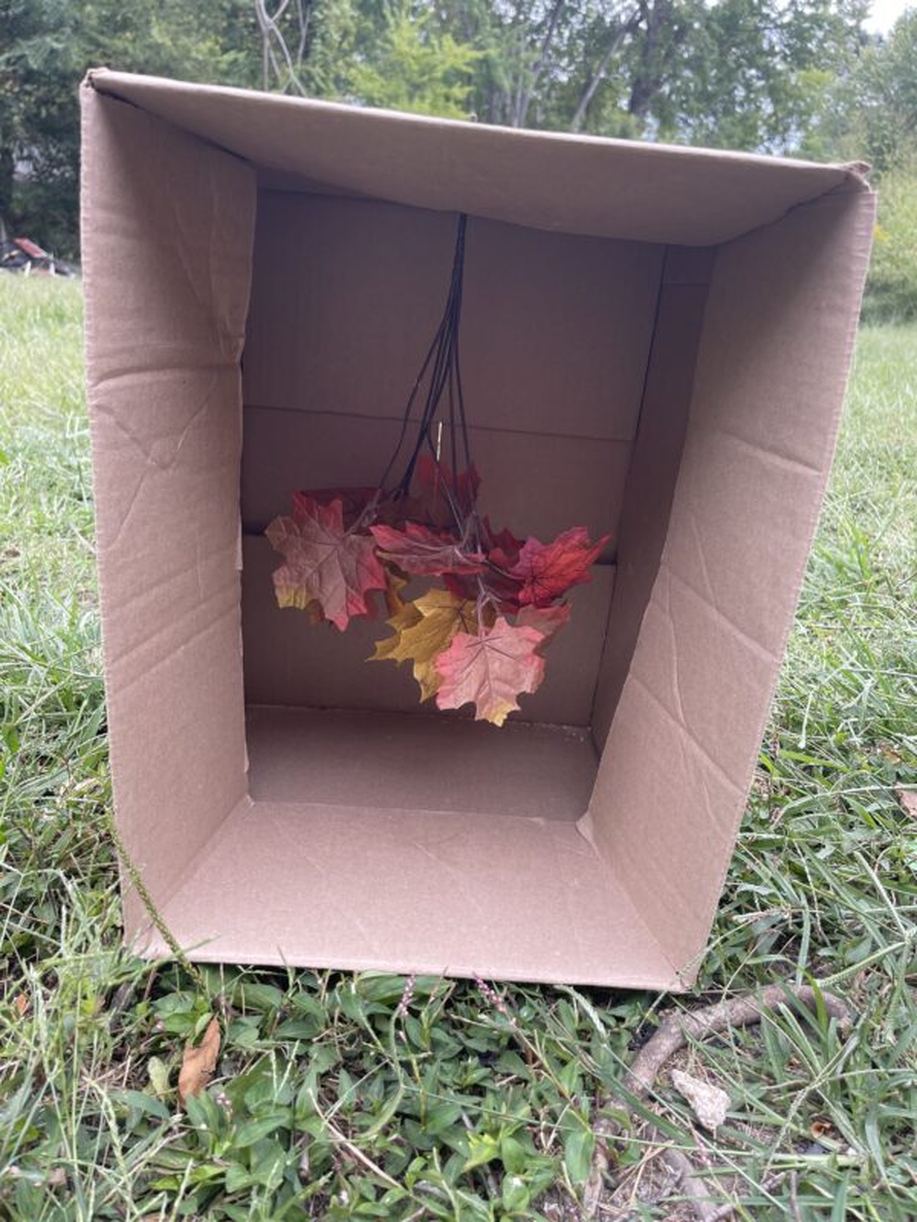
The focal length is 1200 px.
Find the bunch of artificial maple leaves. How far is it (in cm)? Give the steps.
Location: (456, 575)
Edge pixels: (275, 520), (554, 633)
Span in the image = sqrt((554 - 275)^2 + (633 - 520)^2) = 301 px
True span ≈ 19.0 cm
Depth = focal length * true span / span in the image = 1200 * 19.0 / 301 = 75.7 cm
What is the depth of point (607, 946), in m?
0.670
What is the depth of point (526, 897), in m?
0.707
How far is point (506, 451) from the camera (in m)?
0.888
